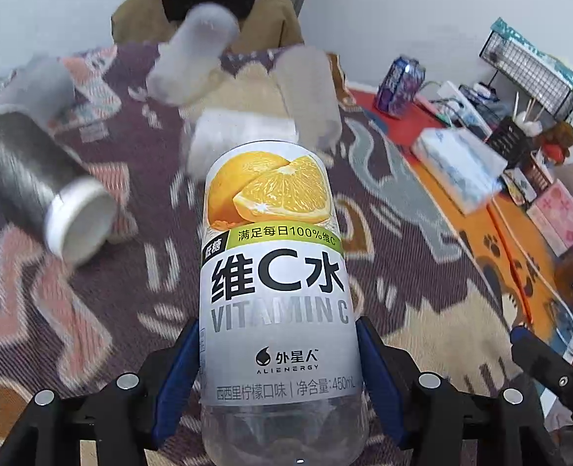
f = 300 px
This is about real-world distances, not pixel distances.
pixel (478, 183) to pixel (451, 394) dist - 15.6 inches
pixel (154, 400) to pixel (425, 231) dist - 13.2 inches
pixel (494, 257) to pixel (401, 119) dist - 12.1 inches
camera-nearest of pixel (425, 231) and pixel (154, 400) - pixel (154, 400)
depth margin pixel (159, 3) over pixel (451, 394) - 23.3 inches
camera depth of pixel (401, 119) - 20.6 inches
